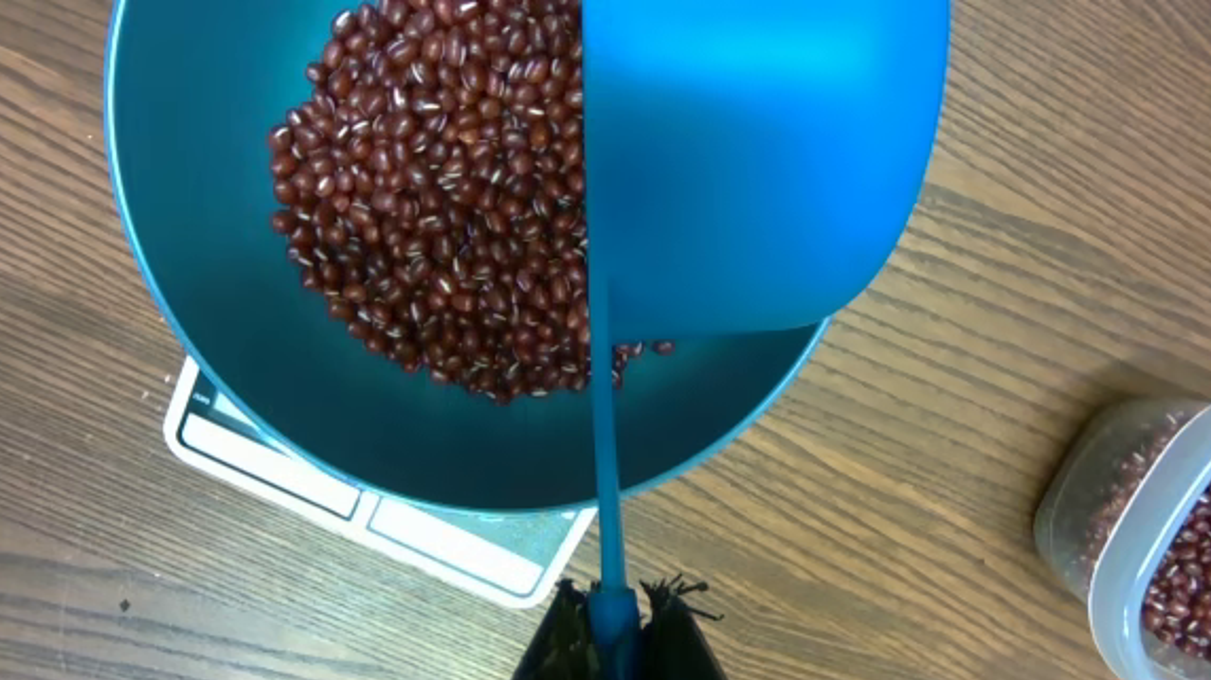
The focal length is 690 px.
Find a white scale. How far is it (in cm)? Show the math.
Location: (498, 553)
Edges: (167, 415), (564, 563)
Size in the image = √((564 - 167)² + (563 - 415)²) = 424 px
Actual size ≈ 15.2 cm
Depth = focal length × actual size / size in the image = 690 × 15.2 / 424 = 24.7 cm
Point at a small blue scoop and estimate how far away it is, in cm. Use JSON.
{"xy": [765, 98], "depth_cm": 8.1}
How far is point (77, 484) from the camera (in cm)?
25.9
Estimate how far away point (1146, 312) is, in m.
0.277
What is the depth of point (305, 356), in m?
0.182
